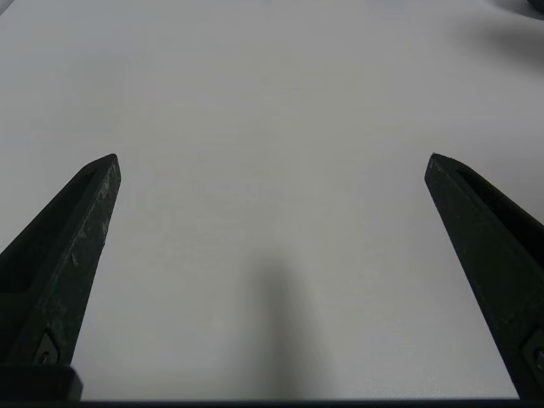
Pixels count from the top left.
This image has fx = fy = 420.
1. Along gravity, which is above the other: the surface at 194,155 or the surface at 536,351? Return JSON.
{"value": "surface at 536,351"}
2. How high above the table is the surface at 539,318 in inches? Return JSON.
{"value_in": 3.8}
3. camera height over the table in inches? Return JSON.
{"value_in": 6.6}
